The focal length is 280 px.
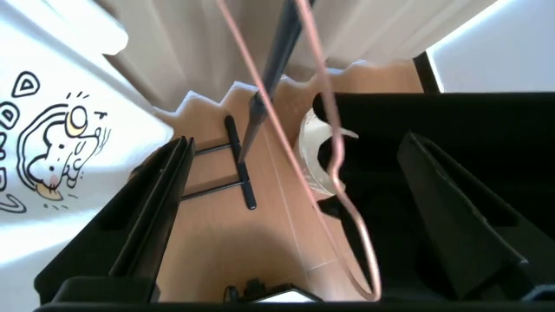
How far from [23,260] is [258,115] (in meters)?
0.338

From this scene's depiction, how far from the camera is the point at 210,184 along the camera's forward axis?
1151mm

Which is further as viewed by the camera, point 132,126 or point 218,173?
point 218,173

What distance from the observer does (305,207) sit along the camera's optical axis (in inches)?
48.18

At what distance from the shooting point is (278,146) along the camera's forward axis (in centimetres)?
124.8

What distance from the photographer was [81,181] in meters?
0.492

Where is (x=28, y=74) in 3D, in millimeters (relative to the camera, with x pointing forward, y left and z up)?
(309, 276, 90)

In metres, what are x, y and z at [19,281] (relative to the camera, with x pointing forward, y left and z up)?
(0.312, 0.288, -0.142)

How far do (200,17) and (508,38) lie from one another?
1006 mm

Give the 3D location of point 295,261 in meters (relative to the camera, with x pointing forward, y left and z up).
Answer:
(1.172, -0.080, -0.444)

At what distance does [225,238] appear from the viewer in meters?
1.133

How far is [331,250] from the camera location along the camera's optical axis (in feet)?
3.985

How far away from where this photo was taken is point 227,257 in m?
1.119

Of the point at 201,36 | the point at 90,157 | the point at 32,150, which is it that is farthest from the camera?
the point at 201,36

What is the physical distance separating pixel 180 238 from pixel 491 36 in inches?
54.01

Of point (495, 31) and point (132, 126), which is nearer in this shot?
point (132, 126)

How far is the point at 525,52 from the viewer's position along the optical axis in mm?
902

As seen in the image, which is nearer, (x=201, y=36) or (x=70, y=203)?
(x=70, y=203)

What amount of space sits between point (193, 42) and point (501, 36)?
102.6cm

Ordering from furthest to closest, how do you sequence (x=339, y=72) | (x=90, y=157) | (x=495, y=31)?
1. (x=339, y=72)
2. (x=495, y=31)
3. (x=90, y=157)

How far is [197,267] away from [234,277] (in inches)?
5.98

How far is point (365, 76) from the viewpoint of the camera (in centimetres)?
131.5

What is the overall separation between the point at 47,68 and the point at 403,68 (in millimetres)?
1392
